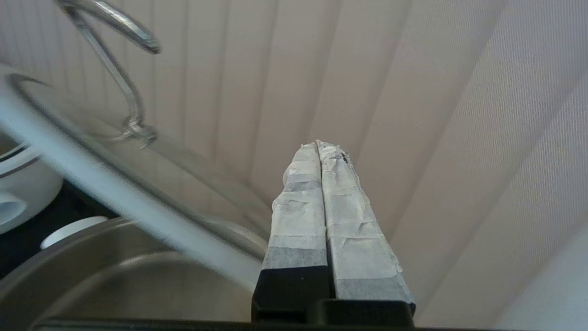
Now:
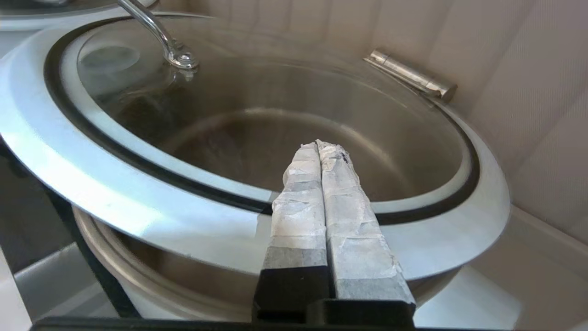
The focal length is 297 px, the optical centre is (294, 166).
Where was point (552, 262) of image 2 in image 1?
out of view
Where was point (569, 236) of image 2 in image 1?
out of view
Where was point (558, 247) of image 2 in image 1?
out of view
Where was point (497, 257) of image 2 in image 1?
out of view
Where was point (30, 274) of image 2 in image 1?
out of view
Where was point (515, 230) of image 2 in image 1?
out of view
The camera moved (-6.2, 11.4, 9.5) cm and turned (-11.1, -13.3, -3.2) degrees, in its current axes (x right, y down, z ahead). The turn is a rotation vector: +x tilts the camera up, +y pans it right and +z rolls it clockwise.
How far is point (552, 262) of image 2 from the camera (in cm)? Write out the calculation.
Same point in image 1: out of view, so can't triangulate
Depth by eye ~ 31.3 cm
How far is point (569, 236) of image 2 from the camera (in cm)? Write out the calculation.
Same point in image 1: out of view, so can't triangulate
Depth by eye ~ 31.7 cm
